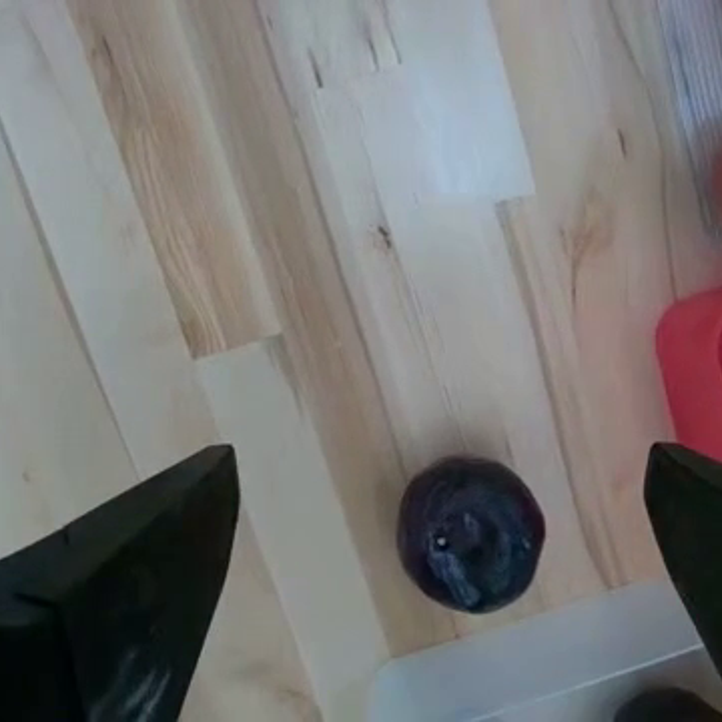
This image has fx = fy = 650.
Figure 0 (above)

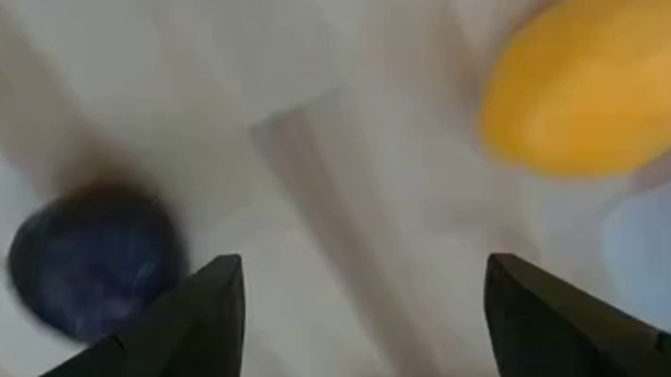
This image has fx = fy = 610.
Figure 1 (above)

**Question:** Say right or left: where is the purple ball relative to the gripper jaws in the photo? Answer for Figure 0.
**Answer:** Right.

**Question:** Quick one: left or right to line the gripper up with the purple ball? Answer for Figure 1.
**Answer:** Left.

